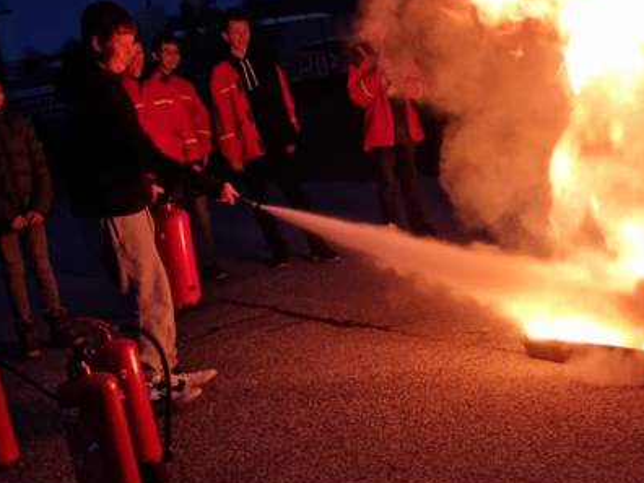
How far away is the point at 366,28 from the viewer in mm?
9765

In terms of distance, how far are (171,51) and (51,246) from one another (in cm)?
600

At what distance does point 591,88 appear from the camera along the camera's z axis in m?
6.08

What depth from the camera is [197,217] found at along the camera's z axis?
9.73m

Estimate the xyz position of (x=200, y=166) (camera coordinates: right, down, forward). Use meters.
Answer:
(-1.10, -0.68, 9.49)

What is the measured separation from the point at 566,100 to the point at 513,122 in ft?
3.88

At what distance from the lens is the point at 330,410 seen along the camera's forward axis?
571 centimetres

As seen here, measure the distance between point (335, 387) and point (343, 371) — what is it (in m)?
0.31

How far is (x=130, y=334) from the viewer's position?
644 centimetres

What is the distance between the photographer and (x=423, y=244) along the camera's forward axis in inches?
351

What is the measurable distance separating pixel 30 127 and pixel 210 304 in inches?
81.5

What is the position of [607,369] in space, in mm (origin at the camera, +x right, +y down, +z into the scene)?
(1562, 703, 5430)

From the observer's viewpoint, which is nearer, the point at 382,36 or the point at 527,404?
the point at 527,404

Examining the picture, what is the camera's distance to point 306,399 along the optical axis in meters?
5.99

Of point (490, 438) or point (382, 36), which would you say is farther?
point (382, 36)

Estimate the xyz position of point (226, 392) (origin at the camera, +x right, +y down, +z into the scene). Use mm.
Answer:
(-590, 946, 6407)

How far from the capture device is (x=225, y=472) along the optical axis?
16.7 ft

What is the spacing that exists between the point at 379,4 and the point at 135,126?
3.90 meters

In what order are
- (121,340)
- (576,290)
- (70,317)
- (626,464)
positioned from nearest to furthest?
1. (626,464)
2. (121,340)
3. (576,290)
4. (70,317)

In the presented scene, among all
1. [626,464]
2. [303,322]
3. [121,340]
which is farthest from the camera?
[303,322]

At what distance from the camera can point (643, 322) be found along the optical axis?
574 cm

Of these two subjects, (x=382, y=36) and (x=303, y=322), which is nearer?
(x=303, y=322)

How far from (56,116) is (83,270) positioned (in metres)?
24.8
